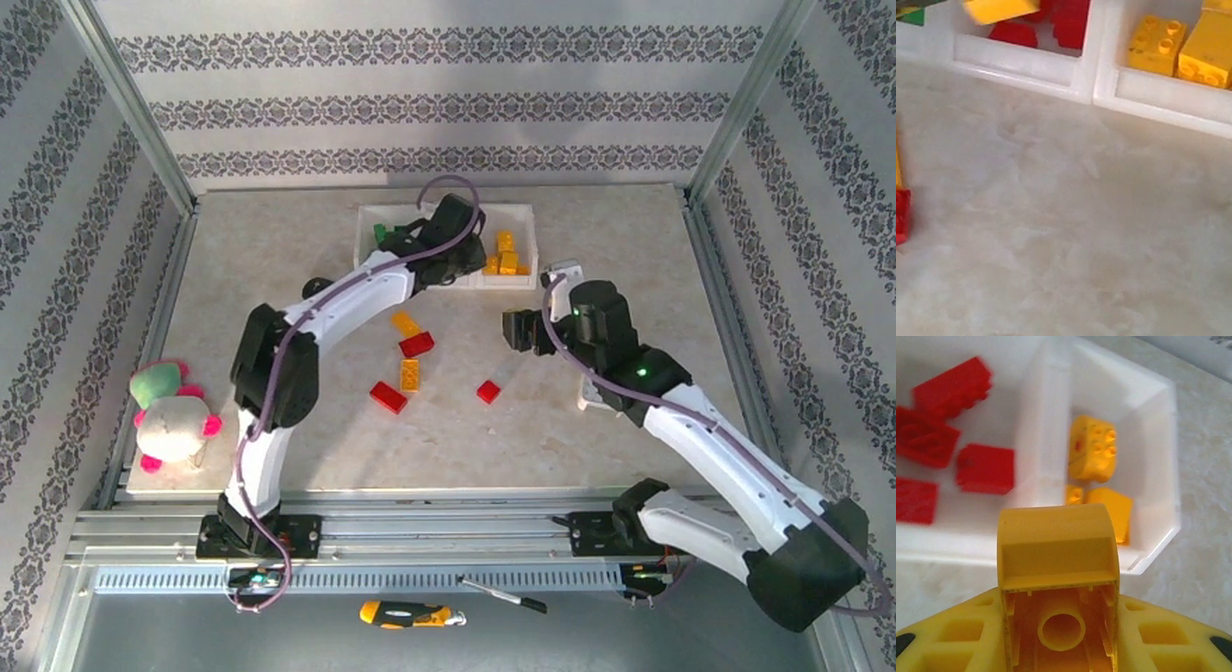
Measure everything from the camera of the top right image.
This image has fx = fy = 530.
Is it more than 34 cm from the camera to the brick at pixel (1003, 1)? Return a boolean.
false
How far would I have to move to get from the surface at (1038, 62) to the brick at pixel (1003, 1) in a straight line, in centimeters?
13.4 cm
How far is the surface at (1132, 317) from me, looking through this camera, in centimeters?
30.8 cm
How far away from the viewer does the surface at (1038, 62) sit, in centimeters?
35.1 cm
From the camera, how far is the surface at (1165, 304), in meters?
0.310 m
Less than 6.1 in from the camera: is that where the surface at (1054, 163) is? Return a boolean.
false
